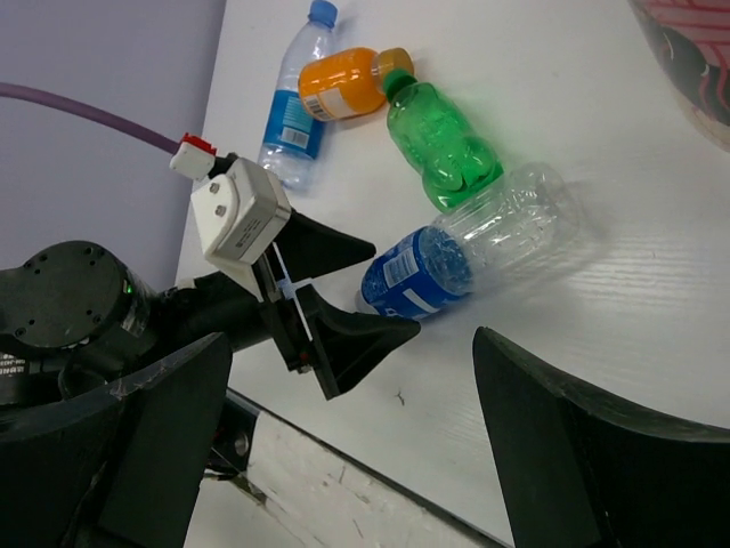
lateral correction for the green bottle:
right
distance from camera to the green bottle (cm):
33.5
